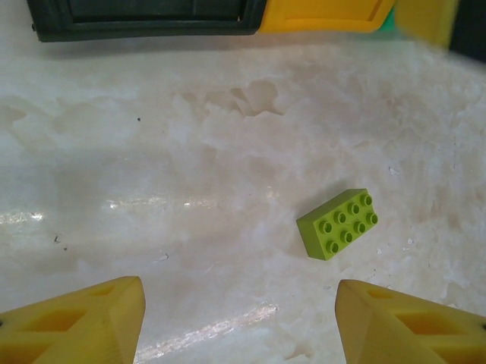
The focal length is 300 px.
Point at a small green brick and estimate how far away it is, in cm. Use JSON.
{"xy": [331, 227], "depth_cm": 21.7}
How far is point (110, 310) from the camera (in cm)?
7.1
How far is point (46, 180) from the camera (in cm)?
15.3
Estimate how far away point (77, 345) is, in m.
0.058
